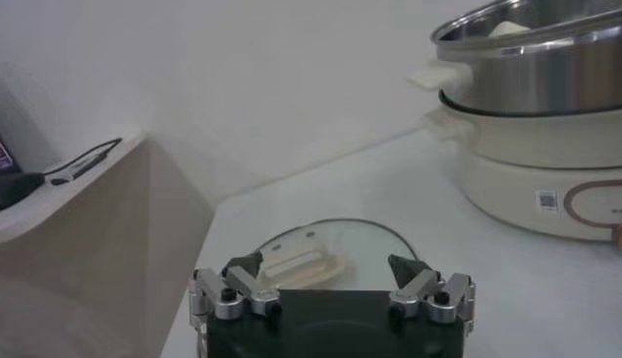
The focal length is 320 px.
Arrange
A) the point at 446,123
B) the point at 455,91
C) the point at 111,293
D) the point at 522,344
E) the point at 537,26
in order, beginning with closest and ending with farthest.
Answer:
the point at 522,344 < the point at 455,91 < the point at 446,123 < the point at 537,26 < the point at 111,293

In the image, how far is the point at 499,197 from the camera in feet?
1.20

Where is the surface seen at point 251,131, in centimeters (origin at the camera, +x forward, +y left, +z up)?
(68.8, 12.7, 10.1)

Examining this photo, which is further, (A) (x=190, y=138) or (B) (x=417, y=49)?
(A) (x=190, y=138)

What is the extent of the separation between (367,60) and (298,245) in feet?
1.28

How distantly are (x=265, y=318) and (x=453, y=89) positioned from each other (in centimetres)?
29.7

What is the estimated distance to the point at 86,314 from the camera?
88.5cm

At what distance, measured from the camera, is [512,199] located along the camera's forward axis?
0.35m

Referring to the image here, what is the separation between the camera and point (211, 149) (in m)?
0.70

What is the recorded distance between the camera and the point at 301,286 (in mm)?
378

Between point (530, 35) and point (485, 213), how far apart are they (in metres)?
0.23

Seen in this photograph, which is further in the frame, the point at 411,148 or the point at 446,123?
the point at 411,148

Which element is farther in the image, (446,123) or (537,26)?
(537,26)

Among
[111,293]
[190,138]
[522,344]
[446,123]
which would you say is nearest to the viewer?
[522,344]

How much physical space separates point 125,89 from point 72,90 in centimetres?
10.4

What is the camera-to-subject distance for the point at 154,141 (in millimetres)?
688

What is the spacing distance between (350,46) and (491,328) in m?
0.52

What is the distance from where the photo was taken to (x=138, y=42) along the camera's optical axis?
23.82 inches

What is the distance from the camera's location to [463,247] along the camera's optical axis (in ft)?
1.25

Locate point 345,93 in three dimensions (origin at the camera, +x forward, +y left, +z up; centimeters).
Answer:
(66.1, -7.0, 17.3)

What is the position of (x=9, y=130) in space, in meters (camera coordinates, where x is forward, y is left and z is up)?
(0.665, 0.620, 0.100)

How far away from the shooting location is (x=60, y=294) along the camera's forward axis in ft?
2.80

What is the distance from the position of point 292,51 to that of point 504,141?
43.0cm
